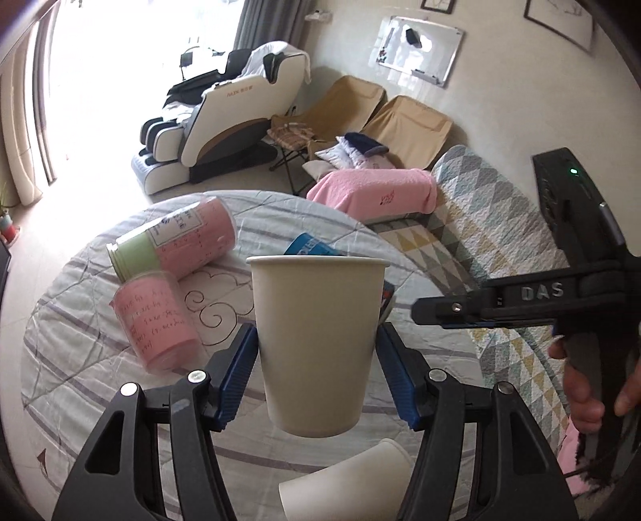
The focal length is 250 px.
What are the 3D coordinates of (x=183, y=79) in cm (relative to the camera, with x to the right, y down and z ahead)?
(-103.6, -145.4, 132.6)

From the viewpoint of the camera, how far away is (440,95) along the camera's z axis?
1.059 metres

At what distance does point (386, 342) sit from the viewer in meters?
0.097

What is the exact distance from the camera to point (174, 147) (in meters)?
1.259

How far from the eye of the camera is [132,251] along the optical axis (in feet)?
0.586

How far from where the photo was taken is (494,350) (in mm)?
698

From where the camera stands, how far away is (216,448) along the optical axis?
0.474 ft

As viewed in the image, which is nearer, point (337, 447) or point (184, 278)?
point (337, 447)

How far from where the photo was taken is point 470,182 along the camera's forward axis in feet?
3.122

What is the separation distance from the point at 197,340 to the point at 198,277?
0.308 ft

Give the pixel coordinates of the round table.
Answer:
[80, 361]

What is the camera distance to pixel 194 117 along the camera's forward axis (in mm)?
1161

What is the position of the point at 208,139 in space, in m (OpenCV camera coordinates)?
(-0.686, -0.801, 1.345)

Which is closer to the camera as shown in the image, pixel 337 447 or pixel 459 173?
pixel 337 447

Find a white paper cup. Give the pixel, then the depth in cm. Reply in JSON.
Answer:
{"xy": [317, 341], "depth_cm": 9.2}

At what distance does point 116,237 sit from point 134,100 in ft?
8.440

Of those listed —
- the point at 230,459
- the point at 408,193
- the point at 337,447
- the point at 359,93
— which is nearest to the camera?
the point at 230,459

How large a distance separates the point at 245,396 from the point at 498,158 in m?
1.411

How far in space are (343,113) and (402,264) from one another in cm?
168.9
